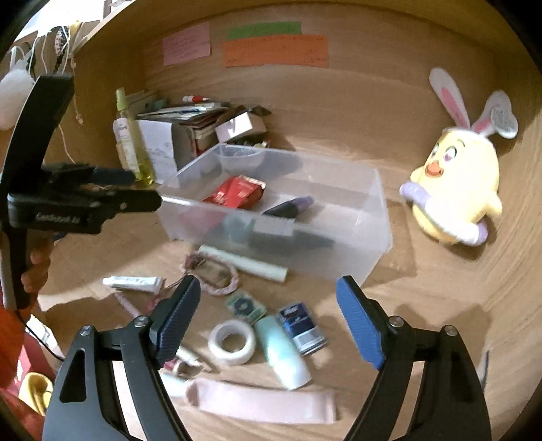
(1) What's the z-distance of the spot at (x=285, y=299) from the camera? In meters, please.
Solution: The camera is 0.205m from the spot at (x=285, y=299).
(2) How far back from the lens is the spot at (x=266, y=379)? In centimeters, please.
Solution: Somewhere near 14.2cm.
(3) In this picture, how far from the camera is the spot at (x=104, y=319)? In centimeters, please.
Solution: 17.0cm, roughly.
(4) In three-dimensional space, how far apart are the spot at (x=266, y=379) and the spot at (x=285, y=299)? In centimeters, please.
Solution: Straight line: 8.6cm.
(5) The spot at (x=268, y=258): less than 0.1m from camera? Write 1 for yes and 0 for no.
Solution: 0
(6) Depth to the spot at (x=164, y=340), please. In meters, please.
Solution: 0.064m.
